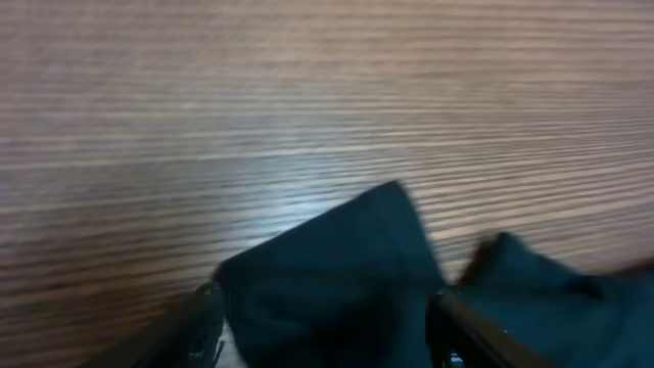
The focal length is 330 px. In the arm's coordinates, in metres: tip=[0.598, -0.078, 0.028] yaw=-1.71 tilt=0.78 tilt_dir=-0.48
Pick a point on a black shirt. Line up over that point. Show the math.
Black shirt: pixel (342, 261)
Spot straight below the gripper: (300, 296)
Offset right in the picture: about 0.018 m
Offset up in the picture: about 0.014 m
Picture right, in the arm's axes = (cos(yaw), sin(yaw)) = (cos(-1.71), sin(-1.71)) = (-0.139, -0.990)
Picture up, in the arm's axes = (-sin(yaw), cos(yaw)) = (0.990, -0.139)
Move = offset right * picture right + offset up * picture up = 0.018 * (-0.139, -0.990) + 0.014 * (0.990, -0.139) = (0.011, -0.020) m
New position = tip + move = (0.598, -0.078) + (0.011, -0.020) = (0.609, -0.098) m
Distance to move = sqrt(0.011^2 + (-0.020)^2) = 0.023 m
Already lined up (within 0.02 m)? 0.023 >= 0.02, so no
